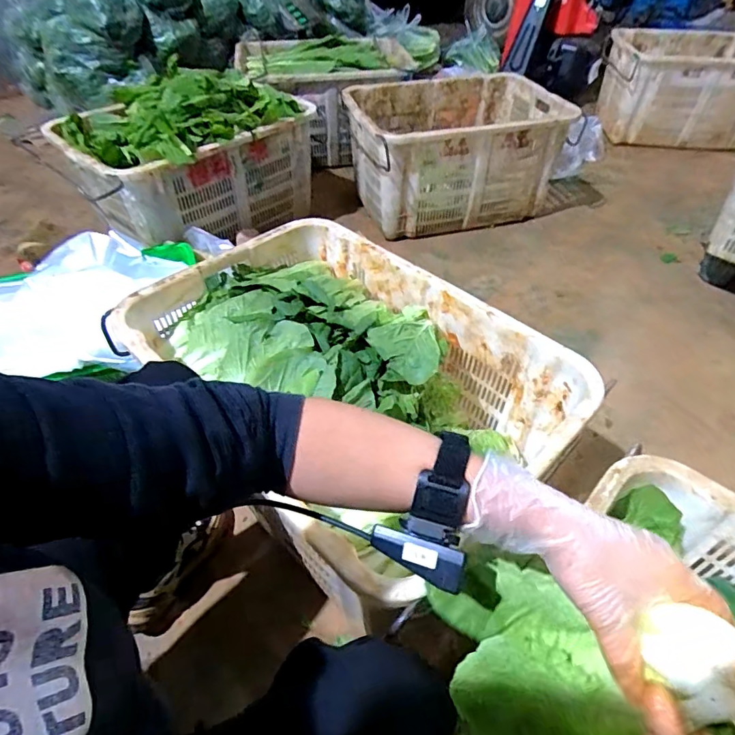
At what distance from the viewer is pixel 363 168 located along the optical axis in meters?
1.617

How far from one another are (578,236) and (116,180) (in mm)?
1453

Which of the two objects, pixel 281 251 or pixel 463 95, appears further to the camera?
pixel 463 95

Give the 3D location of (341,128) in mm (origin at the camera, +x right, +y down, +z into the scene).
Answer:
(-100, -932, 1868)

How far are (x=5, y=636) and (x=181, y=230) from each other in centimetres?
124.1

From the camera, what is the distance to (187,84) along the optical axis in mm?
1355

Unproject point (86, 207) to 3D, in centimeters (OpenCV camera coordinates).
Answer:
(-89.9, -51.1, 153.0)

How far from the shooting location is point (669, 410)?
1.128 metres

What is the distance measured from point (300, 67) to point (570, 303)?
139.0 cm

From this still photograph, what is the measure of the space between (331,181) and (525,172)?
0.672m

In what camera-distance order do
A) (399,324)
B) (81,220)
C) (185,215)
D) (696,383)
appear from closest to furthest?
(399,324)
(696,383)
(185,215)
(81,220)

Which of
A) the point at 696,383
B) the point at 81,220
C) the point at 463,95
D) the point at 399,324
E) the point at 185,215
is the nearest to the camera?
the point at 399,324

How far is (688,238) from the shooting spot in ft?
5.480

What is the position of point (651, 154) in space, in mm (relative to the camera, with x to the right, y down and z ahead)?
(1299, -975, 2189)

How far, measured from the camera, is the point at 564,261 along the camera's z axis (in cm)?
157.2

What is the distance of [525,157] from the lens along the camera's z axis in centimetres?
154.6

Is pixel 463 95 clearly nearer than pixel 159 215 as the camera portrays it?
No

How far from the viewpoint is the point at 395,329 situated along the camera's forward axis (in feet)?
2.540

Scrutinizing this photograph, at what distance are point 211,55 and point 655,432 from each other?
2.379 meters

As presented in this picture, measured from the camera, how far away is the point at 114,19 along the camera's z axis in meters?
2.014

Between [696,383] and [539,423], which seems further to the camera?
[696,383]

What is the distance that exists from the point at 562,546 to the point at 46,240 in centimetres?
145.4

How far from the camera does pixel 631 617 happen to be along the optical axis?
28.8cm
